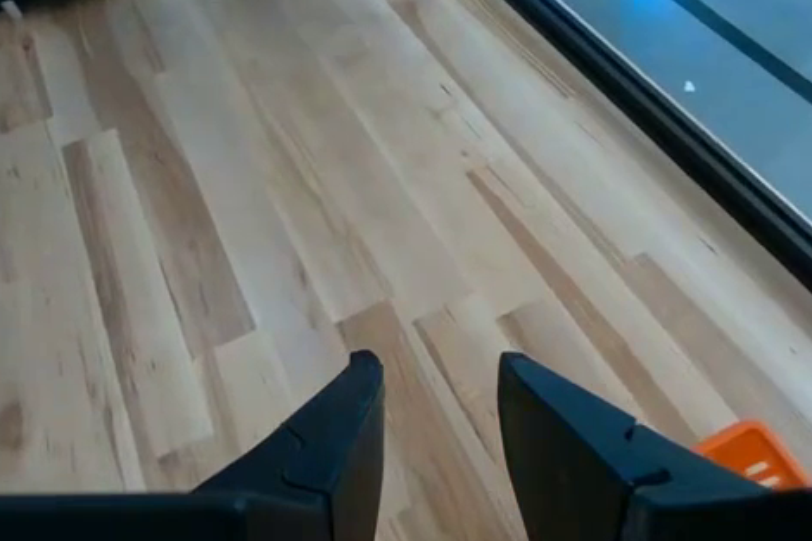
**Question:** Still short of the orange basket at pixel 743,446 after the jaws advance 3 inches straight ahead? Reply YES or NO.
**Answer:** YES

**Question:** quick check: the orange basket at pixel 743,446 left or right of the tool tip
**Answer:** right

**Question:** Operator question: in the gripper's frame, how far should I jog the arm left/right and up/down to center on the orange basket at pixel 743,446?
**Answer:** 5.8 inches to the right / 4.1 inches down

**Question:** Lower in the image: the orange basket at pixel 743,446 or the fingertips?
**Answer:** the orange basket at pixel 743,446

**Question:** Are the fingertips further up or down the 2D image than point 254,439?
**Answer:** up

